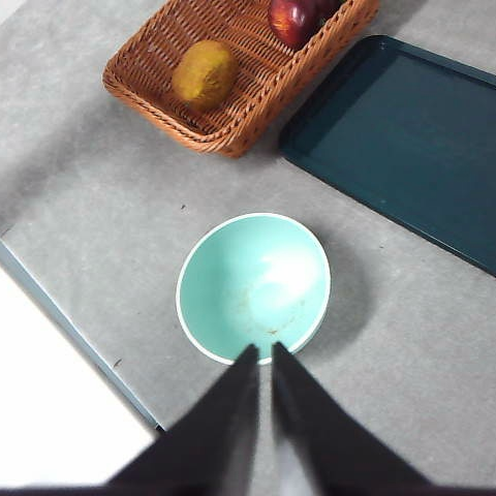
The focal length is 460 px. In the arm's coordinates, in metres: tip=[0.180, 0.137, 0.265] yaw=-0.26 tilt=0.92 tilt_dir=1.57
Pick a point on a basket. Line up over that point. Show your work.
Basket: pixel (251, 113)
Spot straight below the gripper: (370, 451)
Error right in the picture ≈ -0.067 m
Error up in the picture ≈ 0.265 m
Picture right, in the arm's axes = (cos(yaw), sin(yaw)) = (cos(-0.26), sin(-0.26)) = (0.966, -0.257)
Picture up, in the arm's axes = (-sin(yaw), cos(yaw)) = (0.257, 0.966)
Move = error right × picture right + error up × picture up = -0.067 × (0.966, -0.257) + 0.265 × (0.257, 0.966) = (0.003, 0.273) m
New position = tip + move = (0.180, 0.137) + (0.003, 0.273) = (0.183, 0.410) m
Length of the move = √(0.003² + 0.273²) = 0.273 m
Lined up before the move (within 0.02 m)? 0.273 ≥ 0.02, so no
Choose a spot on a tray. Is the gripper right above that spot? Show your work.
Tray: pixel (467, 155)
Spot straight below the gripper: (370, 451)
Error right in the picture ≈ 0.103 m
Error up in the picture ≈ 0.226 m
Picture right, in the arm's axes = (cos(yaw), sin(yaw)) = (cos(-0.26), sin(-0.26)) = (0.966, -0.257)
Picture up, in the arm's axes = (-sin(yaw), cos(yaw)) = (0.257, 0.966)
Move = error right × picture right + error up × picture up = 0.103 × (0.966, -0.257) + 0.226 × (0.257, 0.966) = (0.158, 0.192) m
New position = tip + move = (0.180, 0.137) + (0.158, 0.192) = (0.338, 0.329) m
Length of the move = √(0.158² + 0.192²) = 0.249 m
Lined up (within 0.02 m)? 0.249 ≥ 0.02, so no
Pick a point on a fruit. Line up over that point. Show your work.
Fruit: pixel (206, 72)
Spot straight below the gripper: (370, 451)
Error right in the picture ≈ -0.117 m
Error up in the picture ≈ 0.333 m
Picture right, in the arm's axes = (cos(yaw), sin(yaw)) = (cos(-0.26), sin(-0.26)) = (0.966, -0.257)
Picture up, in the arm's axes = (-sin(yaw), cos(yaw)) = (0.257, 0.966)
Move = error right × picture right + error up × picture up = -0.117 × (0.966, -0.257) + 0.333 × (0.257, 0.966) = (-0.027, 0.352) m
New position = tip + move = (0.180, 0.137) + (-0.027, 0.352) = (0.153, 0.489) m
Length of the move = √((-0.027)² + 0.352²) = 0.353 m
Lined up before the move (within 0.02 m)? 0.353 ≥ 0.02, so no
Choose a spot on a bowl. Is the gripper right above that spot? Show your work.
Bowl: pixel (253, 283)
Spot straight below the gripper: (370, 451)
Error right in the picture ≈ -0.086 m
Error up in the picture ≈ 0.134 m
Picture right, in the arm's axes = (cos(yaw), sin(yaw)) = (cos(-0.26), sin(-0.26)) = (0.966, -0.257)
Picture up, in the arm's axes = (-sin(yaw), cos(yaw)) = (0.257, 0.966)
Move = error right × picture right + error up × picture up = -0.086 × (0.966, -0.257) + 0.134 × (0.257, 0.966) = (-0.049, 0.152) m
New position = tip + move = (0.180, 0.137) + (-0.049, 0.152) = (0.131, 0.289) m
Length of the move = √((-0.049)² + 0.152²) = 0.160 m
Lined up (within 0.02 m)? 0.160 ≥ 0.02, so no
